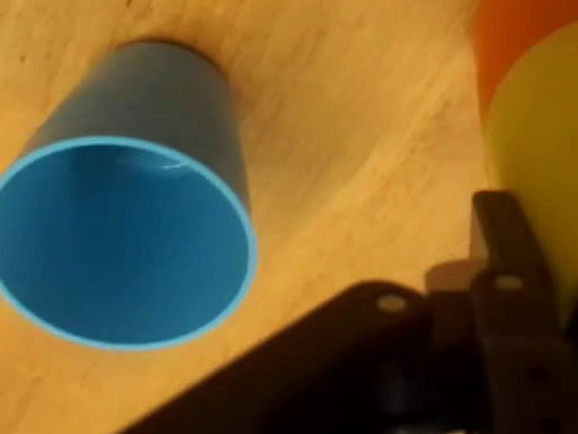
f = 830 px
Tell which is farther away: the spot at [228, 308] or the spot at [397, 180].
I'd go with the spot at [397, 180].
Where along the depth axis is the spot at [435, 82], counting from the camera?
30.2cm, roughly.
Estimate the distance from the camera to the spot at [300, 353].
Maybe 11.0cm.
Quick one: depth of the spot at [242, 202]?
23.6cm or so.
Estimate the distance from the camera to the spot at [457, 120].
Its depth is about 31.2cm.
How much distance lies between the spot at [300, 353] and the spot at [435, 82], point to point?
About 21.0cm apart.
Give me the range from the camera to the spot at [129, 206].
Its depth is about 30.8cm.
